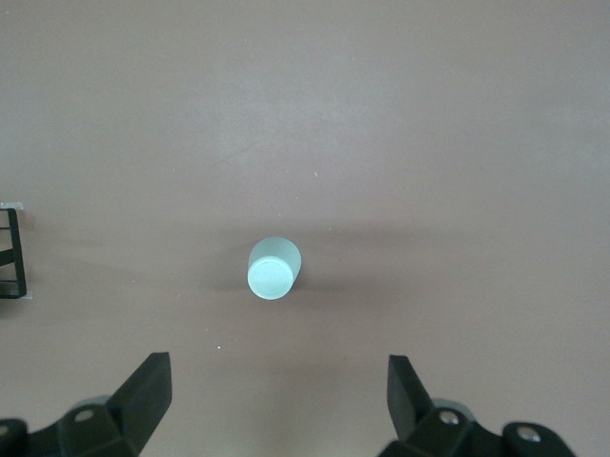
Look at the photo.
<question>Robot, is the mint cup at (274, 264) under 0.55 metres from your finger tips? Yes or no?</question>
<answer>yes</answer>
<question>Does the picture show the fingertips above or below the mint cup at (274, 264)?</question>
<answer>below</answer>
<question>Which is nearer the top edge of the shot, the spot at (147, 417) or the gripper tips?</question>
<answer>the gripper tips</answer>
